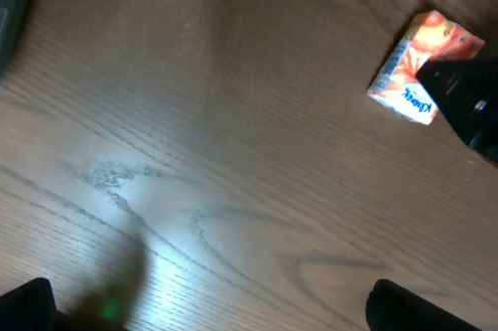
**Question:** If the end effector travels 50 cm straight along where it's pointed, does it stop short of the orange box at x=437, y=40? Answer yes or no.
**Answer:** no

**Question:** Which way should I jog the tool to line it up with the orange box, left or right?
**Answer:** right

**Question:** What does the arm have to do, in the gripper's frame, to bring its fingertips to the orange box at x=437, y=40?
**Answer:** right 17.6 cm, then up 6.0 cm, then forward 20.3 cm

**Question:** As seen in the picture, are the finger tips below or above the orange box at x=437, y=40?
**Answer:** below

